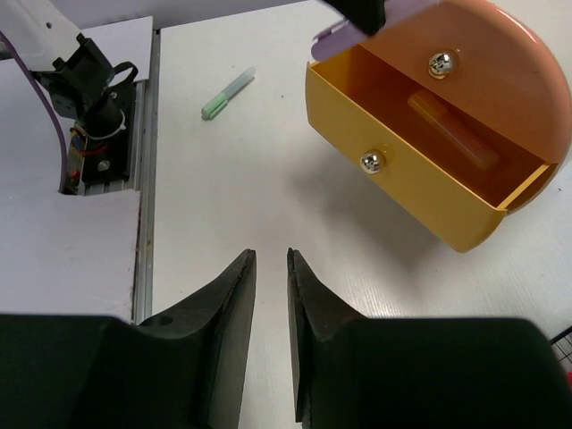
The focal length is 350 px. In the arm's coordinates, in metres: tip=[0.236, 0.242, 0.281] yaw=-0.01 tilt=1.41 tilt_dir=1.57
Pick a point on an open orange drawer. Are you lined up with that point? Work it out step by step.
Open orange drawer: pixel (402, 192)
Where the gripper would land, going straight down: (298, 357)
Error right in the image ≈ 0.104 m
Error up in the image ≈ 0.125 m
Image right, in the arm's axes = (cos(yaw), sin(yaw)) = (cos(-0.01), sin(-0.01)) = (1.000, -0.010)
Image up, in the arm's axes = (-sin(yaw), cos(yaw)) = (0.010, 1.000)
Move = error right · image right + error up · image up = 0.104 · (1.000, -0.010) + 0.125 · (0.010, 1.000) = (0.105, 0.124) m
Target = tip + move = (0.236, 0.242) + (0.105, 0.124) = (0.341, 0.366) m
Length of the move = √(0.105² + 0.124²) = 0.162 m
Lined up (within 0.02 m)? 0.162 ≥ 0.02, so no
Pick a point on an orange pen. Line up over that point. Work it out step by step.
Orange pen: pixel (451, 134)
Where the gripper would land, going straight down: (298, 357)
Error right in the image ≈ 0.166 m
Error up in the image ≈ 0.198 m
Image right, in the arm's axes = (cos(yaw), sin(yaw)) = (cos(-0.01), sin(-0.01)) = (1.000, -0.010)
Image up, in the arm's axes = (-sin(yaw), cos(yaw)) = (0.010, 1.000)
Move = error right · image right + error up · image up = 0.166 · (1.000, -0.010) + 0.198 · (0.010, 1.000) = (0.168, 0.196) m
Target = tip + move = (0.236, 0.242) + (0.168, 0.196) = (0.404, 0.438) m
Length of the move = √(0.168² + 0.196²) = 0.258 m
Already lined up (within 0.02 m)? 0.258 ≥ 0.02, so no
